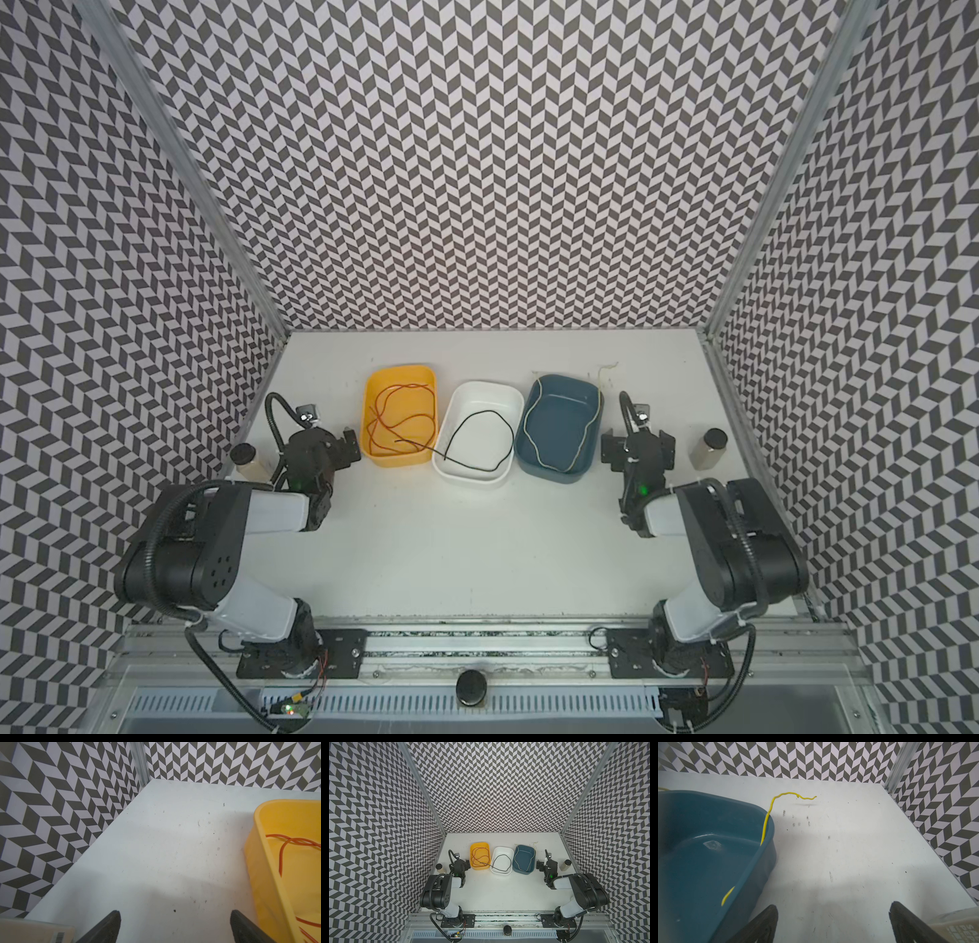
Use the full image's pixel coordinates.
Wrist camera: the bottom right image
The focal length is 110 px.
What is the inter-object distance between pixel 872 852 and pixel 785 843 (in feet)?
0.598

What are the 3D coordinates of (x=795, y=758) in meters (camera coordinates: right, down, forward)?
(-0.109, -0.281, 0.382)

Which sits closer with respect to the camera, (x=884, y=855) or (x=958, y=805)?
(x=884, y=855)

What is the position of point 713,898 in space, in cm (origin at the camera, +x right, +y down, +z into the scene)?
(-15.6, 6.7, 15.2)

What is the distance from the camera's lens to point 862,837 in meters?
0.260

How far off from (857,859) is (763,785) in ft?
1.241

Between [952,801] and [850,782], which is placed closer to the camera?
[952,801]

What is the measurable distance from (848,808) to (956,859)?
28.9 centimetres

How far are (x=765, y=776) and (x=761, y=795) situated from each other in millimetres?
126

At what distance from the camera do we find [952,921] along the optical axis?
0.413 ft

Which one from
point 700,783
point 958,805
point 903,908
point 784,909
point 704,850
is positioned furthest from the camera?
point 700,783

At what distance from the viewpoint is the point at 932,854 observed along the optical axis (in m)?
0.248

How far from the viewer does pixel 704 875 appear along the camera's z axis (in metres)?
0.169

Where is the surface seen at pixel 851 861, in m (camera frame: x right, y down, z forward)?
(0.047, 0.029, 0.216)

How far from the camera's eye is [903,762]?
40.5cm

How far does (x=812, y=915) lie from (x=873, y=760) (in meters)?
0.502

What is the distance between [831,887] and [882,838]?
0.563 feet

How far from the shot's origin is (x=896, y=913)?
8.5 centimetres

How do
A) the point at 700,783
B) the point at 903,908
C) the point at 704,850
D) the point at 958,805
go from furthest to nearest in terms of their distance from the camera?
the point at 700,783 > the point at 958,805 > the point at 704,850 > the point at 903,908

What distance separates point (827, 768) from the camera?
1.364ft

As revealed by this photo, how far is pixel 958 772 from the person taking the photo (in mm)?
266

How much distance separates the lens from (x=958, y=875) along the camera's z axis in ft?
0.873

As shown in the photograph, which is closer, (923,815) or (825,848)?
(825,848)
